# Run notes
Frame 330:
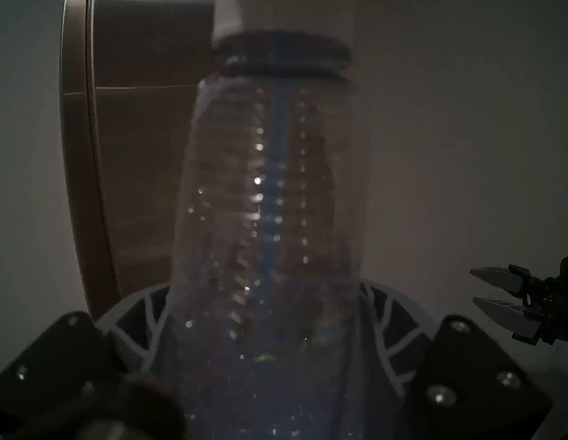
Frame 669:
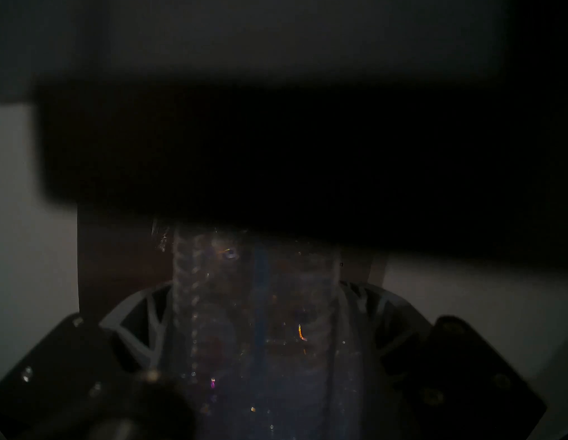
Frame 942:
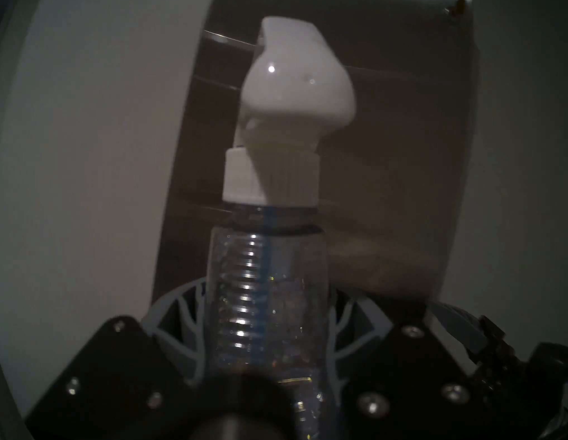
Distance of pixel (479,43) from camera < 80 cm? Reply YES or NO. YES
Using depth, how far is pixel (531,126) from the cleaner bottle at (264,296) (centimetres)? 48.7 cm
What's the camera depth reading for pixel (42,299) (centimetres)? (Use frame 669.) 25.1 cm
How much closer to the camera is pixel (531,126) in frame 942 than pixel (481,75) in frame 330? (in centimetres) 12.5 cm
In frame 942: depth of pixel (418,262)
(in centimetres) 29.4 cm
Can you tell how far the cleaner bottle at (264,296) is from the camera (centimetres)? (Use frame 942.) 8.6 cm
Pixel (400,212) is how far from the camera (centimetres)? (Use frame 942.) 28.6 cm
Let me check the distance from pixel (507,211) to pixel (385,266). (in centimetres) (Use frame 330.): 27.5 cm
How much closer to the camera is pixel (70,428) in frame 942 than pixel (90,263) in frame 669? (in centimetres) 20.4 cm
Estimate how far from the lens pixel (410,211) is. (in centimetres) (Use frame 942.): 28.7 cm
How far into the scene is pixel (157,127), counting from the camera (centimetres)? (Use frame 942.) 31.1 cm
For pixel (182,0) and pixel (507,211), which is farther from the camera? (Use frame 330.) pixel (507,211)
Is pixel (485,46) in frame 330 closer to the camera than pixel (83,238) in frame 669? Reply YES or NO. NO
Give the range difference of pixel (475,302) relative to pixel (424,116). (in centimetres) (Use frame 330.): -22.9 cm
